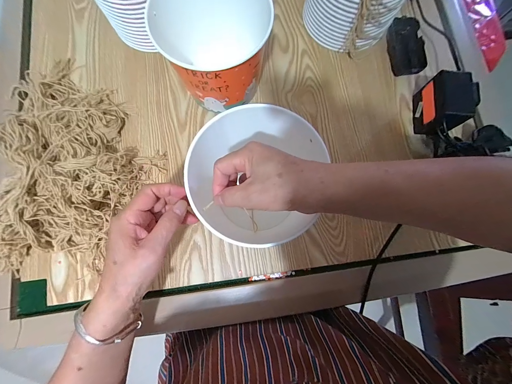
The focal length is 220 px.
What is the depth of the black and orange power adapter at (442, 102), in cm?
37.1
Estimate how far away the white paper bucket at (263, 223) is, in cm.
31.2
